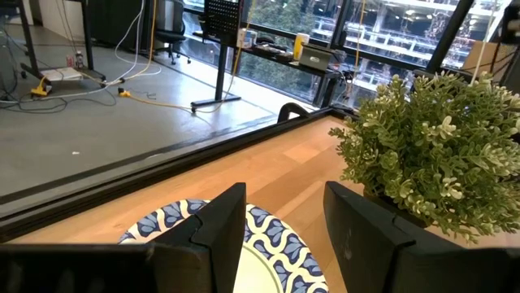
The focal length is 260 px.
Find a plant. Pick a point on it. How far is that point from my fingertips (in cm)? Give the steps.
Where the fingertips would meet: pixel (286, 195), depth ≈ 11.0 cm
Plant: pixel (428, 150), depth ≈ 23.6 cm
Forward = object depth − fingertip depth = 23.6 − 11.0 = 12.6 cm
Right of the fingertips ≈ 14.0 cm
Down from the fingertips ≈ -1.8 cm
Total distance = √(forward² + right² + down²) = √(12.6² + 14.0² + (-1.8)²) = 18.9 cm
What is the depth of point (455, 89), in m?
0.240
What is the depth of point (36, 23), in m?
3.783
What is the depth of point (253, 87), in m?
3.658
